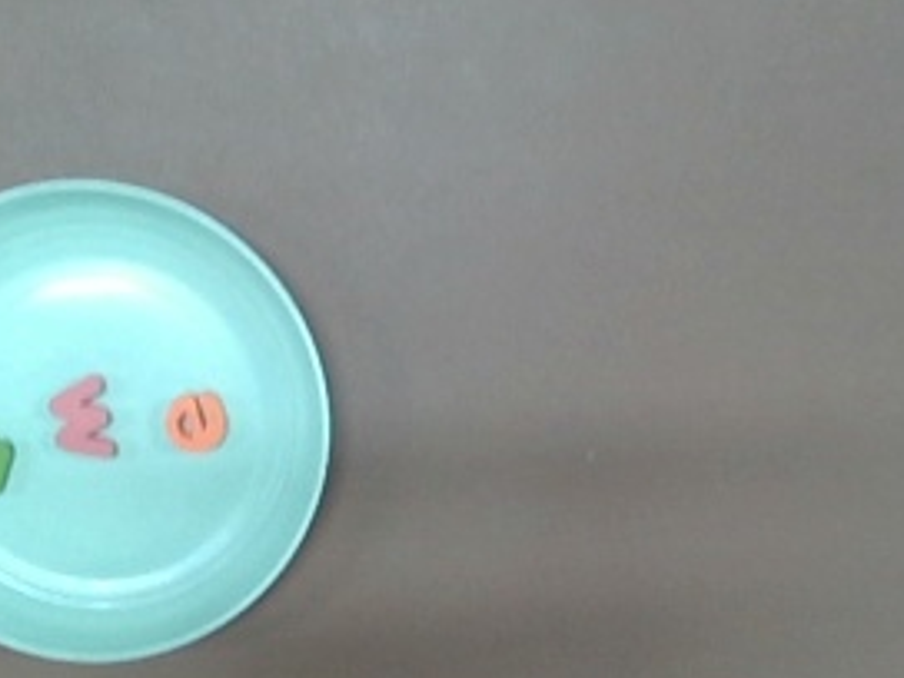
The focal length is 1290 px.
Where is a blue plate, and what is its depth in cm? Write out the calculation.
Position in the image: (88, 383)
Opposite edges: (86, 181), (86, 659)
Size in the image = 659 - 181 = 478 px
True size ≈ 19.9 cm
Distance = focal length · true size / size in the image = 1290 · 19.9 / 478 = 53.7 cm
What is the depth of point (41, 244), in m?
0.53
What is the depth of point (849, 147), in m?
0.54
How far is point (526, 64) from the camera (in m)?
0.53
